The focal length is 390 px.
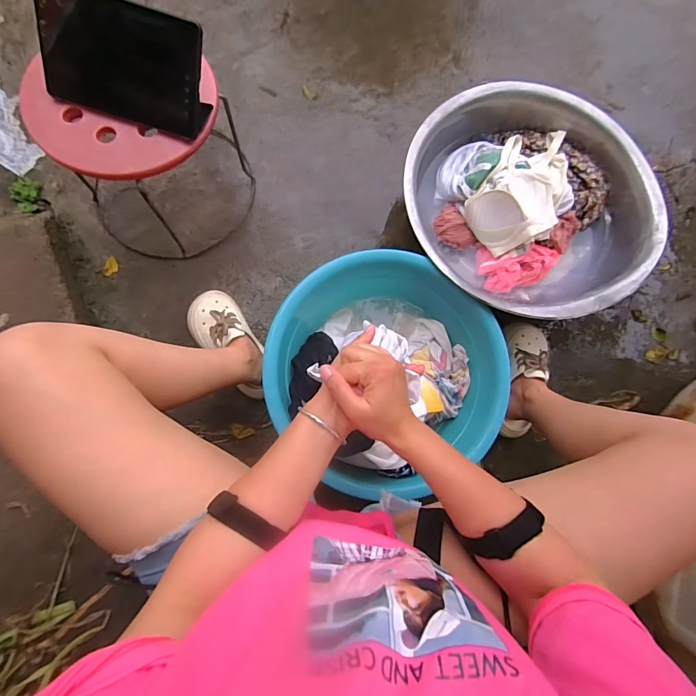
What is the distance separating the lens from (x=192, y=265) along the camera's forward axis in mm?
866

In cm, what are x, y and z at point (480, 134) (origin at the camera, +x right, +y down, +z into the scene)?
(31.3, -50.7, 90.6)

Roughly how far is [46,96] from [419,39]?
859mm

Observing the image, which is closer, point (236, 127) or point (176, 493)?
point (176, 493)

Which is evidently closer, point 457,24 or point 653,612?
point 653,612

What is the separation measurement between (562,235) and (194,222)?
819mm

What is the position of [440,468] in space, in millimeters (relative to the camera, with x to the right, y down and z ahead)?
(92, 120, 398)

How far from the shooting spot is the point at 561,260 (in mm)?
890

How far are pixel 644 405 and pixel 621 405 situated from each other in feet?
0.152

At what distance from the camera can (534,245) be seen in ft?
2.758

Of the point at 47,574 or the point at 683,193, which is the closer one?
the point at 47,574

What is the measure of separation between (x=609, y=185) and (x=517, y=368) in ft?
1.566

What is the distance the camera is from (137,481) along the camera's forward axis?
0.418 meters

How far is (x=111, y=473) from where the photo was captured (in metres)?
0.411

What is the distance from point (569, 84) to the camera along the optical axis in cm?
97.2

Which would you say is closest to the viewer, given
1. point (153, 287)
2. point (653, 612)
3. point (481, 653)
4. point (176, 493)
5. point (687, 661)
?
point (481, 653)

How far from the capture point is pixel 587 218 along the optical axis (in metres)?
0.863

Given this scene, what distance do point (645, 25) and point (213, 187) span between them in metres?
1.186

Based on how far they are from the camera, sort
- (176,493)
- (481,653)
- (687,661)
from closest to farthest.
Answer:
(481,653), (176,493), (687,661)

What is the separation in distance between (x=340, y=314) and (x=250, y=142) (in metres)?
0.479

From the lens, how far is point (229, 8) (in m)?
0.978

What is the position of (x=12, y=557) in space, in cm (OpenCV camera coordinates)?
(-57.2, 35.5, 68.3)

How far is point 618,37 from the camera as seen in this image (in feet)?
3.222
